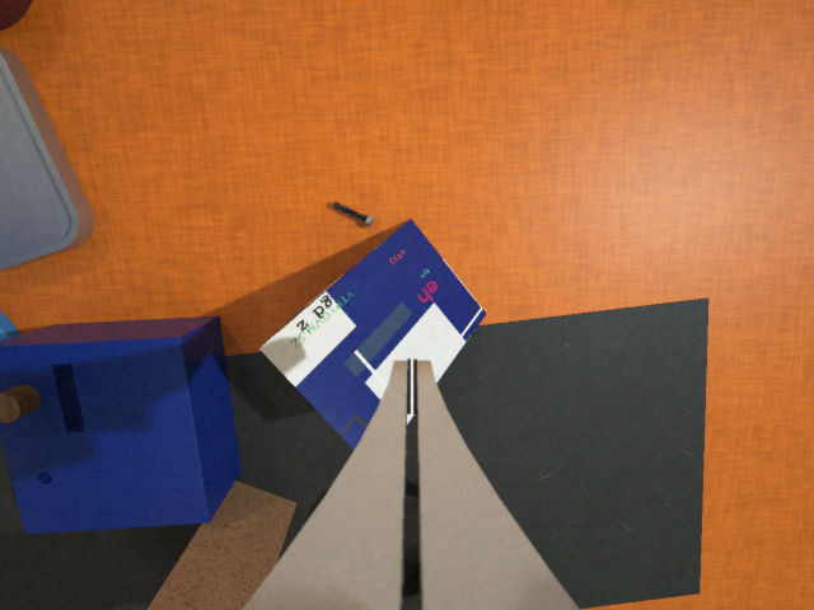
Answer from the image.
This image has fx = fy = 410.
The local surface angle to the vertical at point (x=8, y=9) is 0 degrees.
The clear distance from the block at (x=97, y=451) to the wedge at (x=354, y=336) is 4.9 centimetres.
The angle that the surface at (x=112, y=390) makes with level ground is 0 degrees.
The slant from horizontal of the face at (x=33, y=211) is 0 degrees.
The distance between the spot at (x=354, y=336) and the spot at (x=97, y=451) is 14.7 centimetres.
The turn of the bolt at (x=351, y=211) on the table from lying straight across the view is 25 degrees.
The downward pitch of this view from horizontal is 79 degrees.
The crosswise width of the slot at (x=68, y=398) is 0.9 centimetres.
